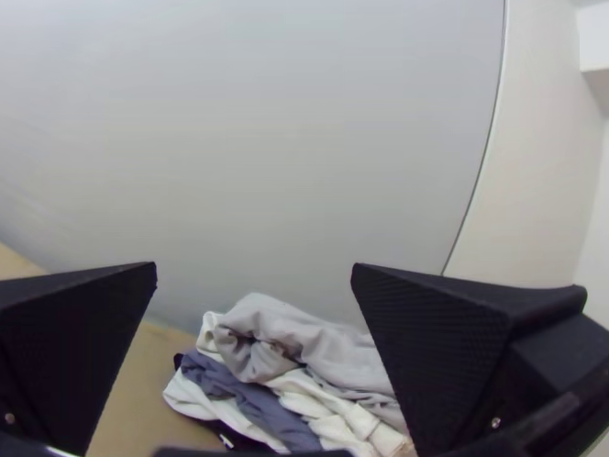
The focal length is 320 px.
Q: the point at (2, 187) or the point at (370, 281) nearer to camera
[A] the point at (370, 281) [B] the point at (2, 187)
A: [A]
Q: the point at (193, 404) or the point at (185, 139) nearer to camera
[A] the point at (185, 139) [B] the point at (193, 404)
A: [B]
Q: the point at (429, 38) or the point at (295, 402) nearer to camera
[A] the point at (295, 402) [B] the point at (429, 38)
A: [A]
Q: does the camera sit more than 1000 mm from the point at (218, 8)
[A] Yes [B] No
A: [B]
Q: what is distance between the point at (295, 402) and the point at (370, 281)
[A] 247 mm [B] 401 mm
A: [A]
